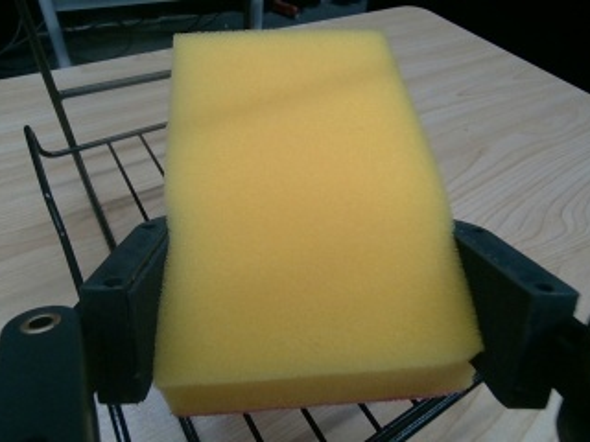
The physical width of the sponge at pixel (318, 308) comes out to 2.5in.
